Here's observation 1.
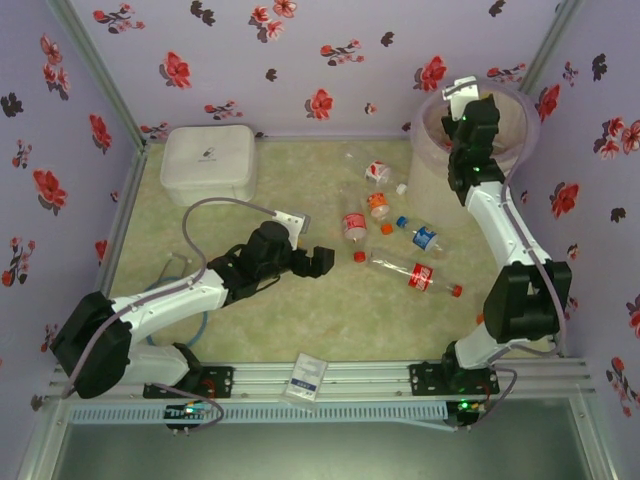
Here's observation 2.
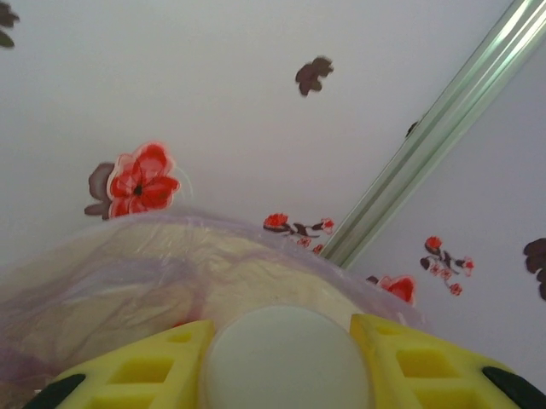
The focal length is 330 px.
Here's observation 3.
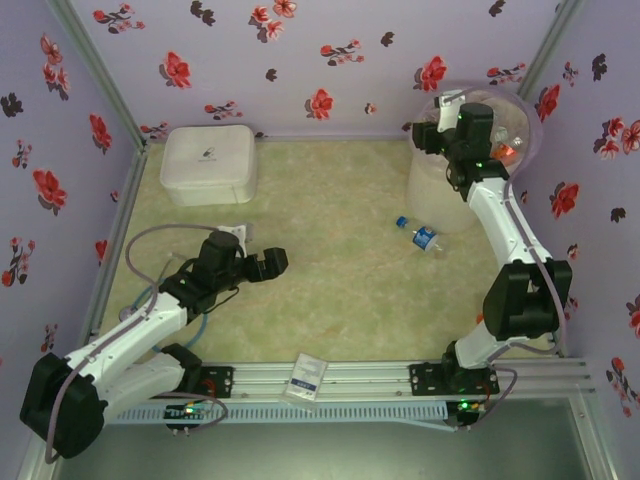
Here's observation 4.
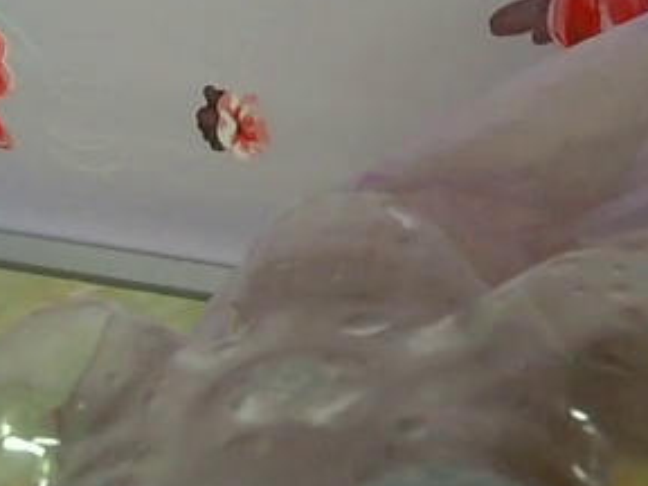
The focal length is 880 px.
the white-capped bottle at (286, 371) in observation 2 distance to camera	7 cm
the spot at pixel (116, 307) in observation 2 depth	22 cm
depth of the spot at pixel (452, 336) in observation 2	33 cm
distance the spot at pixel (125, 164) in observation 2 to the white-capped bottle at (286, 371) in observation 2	32 cm
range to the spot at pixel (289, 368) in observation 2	7 cm
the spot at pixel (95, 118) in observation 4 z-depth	45 cm
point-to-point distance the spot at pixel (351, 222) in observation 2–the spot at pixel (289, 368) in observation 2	40 cm
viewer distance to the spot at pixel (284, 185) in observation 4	47 cm
